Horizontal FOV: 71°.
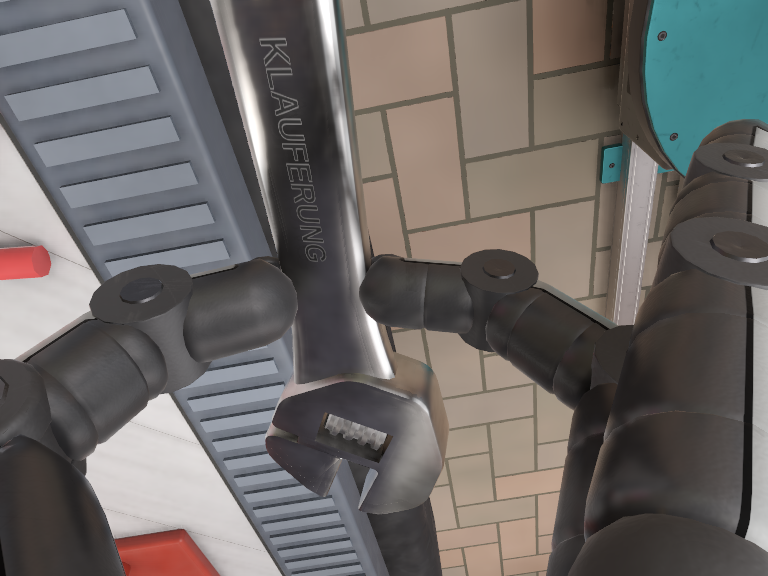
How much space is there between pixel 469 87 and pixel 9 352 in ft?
2.08

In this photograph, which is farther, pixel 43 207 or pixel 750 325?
pixel 43 207

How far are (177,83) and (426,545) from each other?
24.31 inches

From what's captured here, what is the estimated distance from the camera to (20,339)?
0.34m

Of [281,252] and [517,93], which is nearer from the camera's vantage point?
[281,252]

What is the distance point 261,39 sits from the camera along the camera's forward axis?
0.09 m

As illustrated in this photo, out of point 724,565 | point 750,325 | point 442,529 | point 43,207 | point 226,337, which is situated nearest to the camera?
point 724,565

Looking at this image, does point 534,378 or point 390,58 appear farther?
point 390,58

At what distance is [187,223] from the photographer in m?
0.30

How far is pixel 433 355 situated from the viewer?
106.6 cm

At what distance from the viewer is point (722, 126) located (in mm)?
115

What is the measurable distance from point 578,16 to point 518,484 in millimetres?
1064

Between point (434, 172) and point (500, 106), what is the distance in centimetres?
13.4

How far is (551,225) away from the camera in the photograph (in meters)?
0.90

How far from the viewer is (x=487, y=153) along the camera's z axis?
818 mm

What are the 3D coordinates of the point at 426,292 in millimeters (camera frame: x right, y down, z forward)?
(9, 1, 112)

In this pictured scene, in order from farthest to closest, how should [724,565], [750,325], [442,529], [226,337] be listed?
1. [442,529]
2. [226,337]
3. [750,325]
4. [724,565]

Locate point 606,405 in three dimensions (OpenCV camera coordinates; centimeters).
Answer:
(3.4, 1.8, 8.3)

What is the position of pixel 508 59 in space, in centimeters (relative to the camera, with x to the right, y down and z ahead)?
(16.9, -31.1, 73.8)

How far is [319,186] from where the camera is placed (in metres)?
0.10

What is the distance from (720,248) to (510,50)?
2.431ft

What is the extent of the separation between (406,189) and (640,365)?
80.1 cm

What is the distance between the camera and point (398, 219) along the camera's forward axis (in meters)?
0.88
